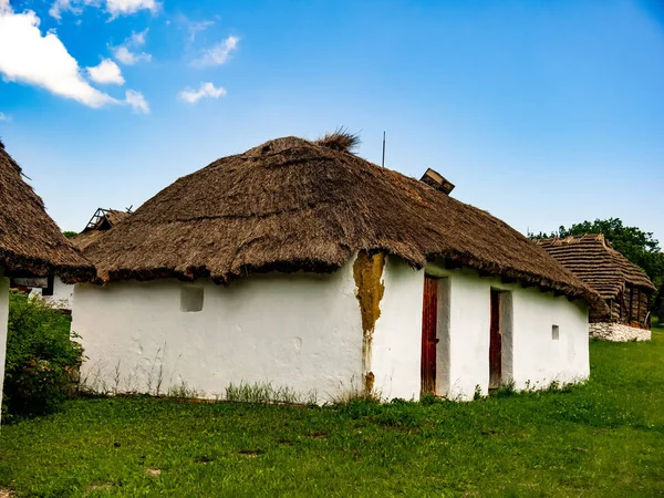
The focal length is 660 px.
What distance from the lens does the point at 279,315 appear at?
942 cm

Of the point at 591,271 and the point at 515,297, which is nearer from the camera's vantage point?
the point at 515,297

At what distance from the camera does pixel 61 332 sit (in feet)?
31.9

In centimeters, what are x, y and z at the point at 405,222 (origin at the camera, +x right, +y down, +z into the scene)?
(112, -39, 995)

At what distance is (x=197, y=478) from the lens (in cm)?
562

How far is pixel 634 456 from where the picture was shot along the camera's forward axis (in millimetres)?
7047

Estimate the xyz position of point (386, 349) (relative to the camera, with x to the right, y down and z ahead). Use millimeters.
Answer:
(760, 1390, 9102)

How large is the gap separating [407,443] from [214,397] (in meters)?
3.81

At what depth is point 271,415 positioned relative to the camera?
8.22m

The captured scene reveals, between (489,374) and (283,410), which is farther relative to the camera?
(489,374)

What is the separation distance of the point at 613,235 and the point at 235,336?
38.5m

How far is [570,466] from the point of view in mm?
6520

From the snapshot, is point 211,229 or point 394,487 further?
point 211,229

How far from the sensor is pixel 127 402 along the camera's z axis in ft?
32.0

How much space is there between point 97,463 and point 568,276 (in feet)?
38.7

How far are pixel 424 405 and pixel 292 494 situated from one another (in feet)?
14.4

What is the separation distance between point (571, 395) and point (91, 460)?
8.83 metres

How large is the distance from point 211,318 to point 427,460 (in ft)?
15.4

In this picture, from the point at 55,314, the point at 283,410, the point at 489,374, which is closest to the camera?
the point at 283,410

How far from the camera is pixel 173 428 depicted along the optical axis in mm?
7613

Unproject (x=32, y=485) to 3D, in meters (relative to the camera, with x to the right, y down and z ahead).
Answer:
(-2.49, 1.97, 5.46)

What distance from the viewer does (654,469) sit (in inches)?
255

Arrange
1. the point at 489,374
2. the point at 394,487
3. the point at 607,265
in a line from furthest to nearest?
the point at 607,265
the point at 489,374
the point at 394,487
